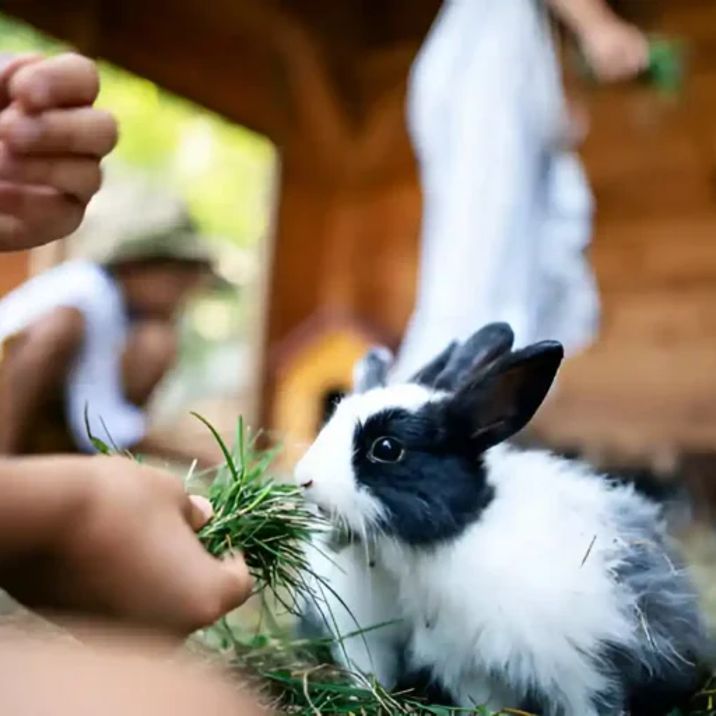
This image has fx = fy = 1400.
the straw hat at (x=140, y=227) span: 1.0 feet
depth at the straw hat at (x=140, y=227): 10.2 feet
